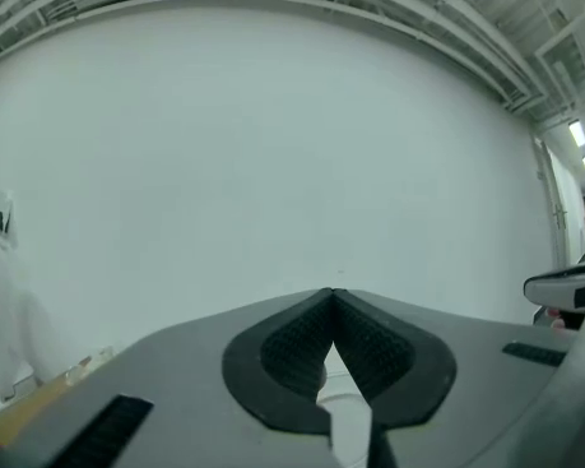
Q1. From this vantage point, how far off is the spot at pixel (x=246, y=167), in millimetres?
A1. 648 millimetres

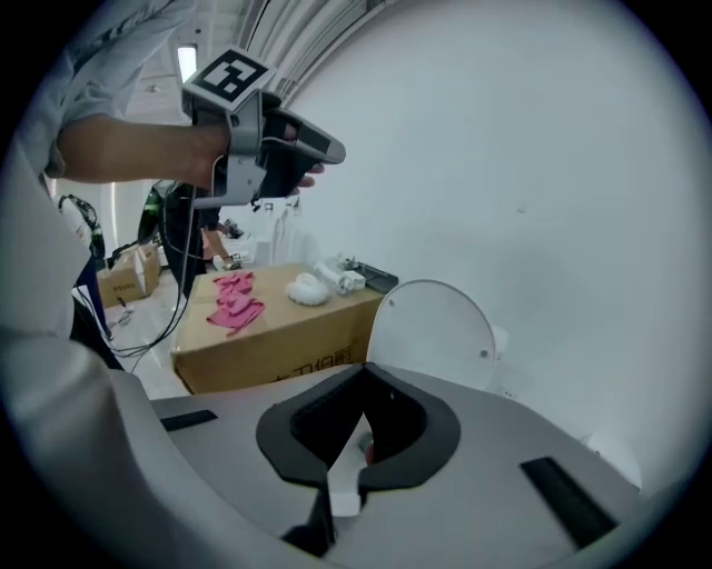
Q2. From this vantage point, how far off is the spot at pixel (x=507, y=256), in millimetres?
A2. 398 millimetres

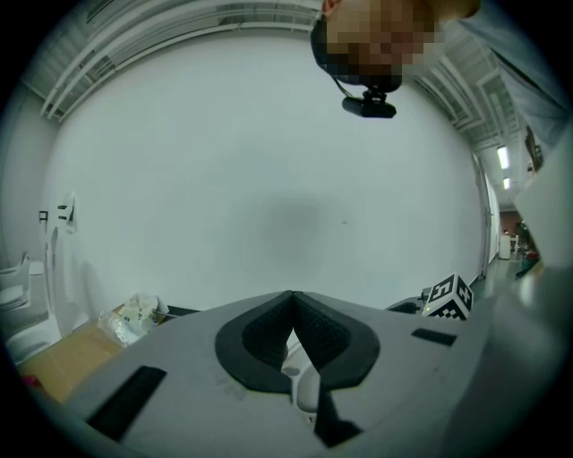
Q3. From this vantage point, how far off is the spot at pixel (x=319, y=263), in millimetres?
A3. 459 millimetres

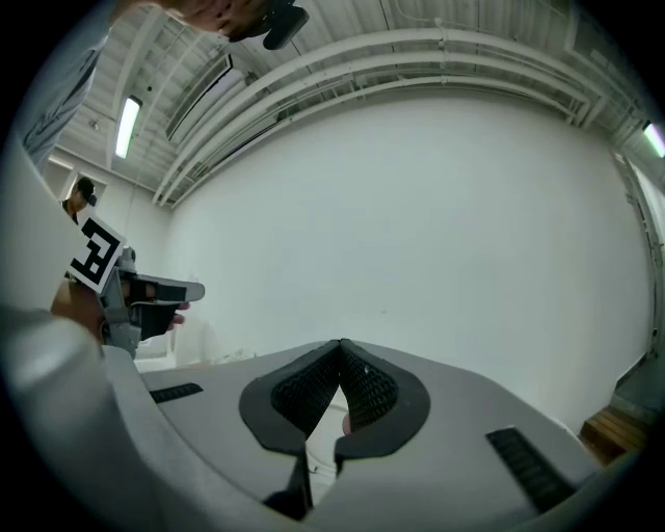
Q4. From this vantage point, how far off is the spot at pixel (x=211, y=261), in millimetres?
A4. 1144 millimetres

